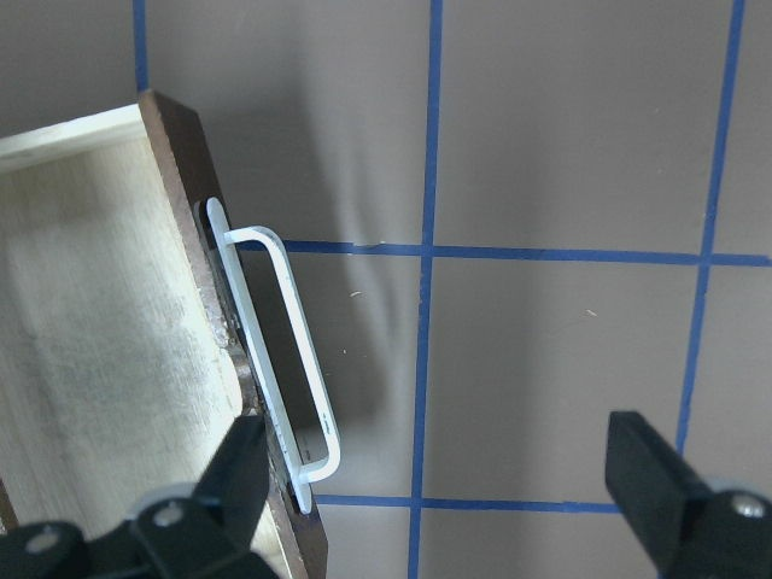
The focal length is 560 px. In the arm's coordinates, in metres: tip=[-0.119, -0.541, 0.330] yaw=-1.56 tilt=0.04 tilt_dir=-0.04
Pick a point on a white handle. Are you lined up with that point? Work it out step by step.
White handle: at (302, 473)
Going straight down, the gripper lands at: (416, 269)
Offset right in the picture: about -0.078 m
Offset up in the picture: about -0.116 m
Picture right, in the arm's axes = (cos(yaw), sin(yaw)) = (cos(-1.56), sin(-1.56)) = (0.011, -1.000)
Picture up, in the arm's axes = (-sin(yaw), cos(yaw)) = (1.000, 0.011)
Move = offset right * picture right + offset up * picture up = -0.078 * (0.011, -1.000) + (-0.116) * (1.000, 0.011) = (-0.117, 0.077) m
New position = tip + move = (-0.119, -0.541) + (-0.117, 0.077) = (-0.236, -0.464) m
Distance to move = sqrt((-0.117)^2 + 0.077^2) = 0.140 m
Lined up (within 0.02 m)? 0.140 >= 0.02, so no
